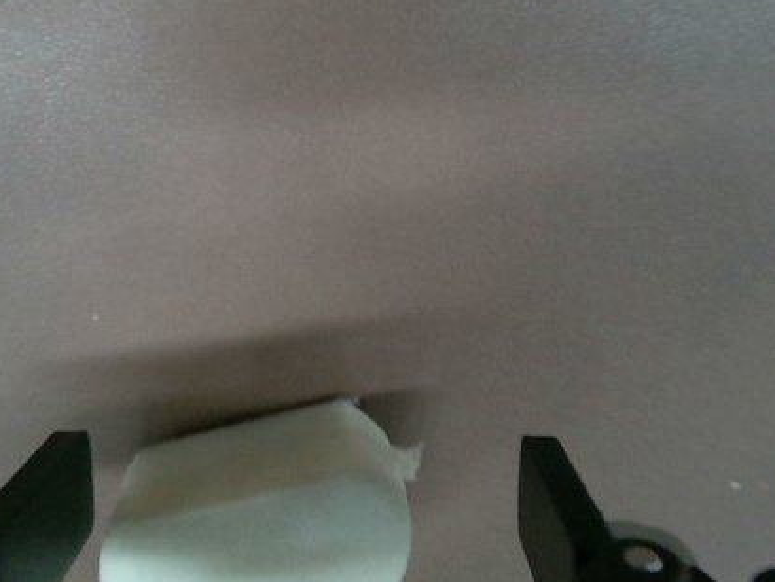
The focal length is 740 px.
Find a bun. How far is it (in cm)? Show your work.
Position in the image: (260, 545)
Opposite edges: (107, 523), (412, 523)
Span in the image = 412 - 107 = 305 px
Real span: about 6.2 cm
Distance from the camera = focal length * real span / span in the image = 740 * 6.2 / 305 = 15.0 cm
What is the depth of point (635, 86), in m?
0.169
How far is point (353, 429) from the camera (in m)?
0.166
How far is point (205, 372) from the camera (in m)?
0.174
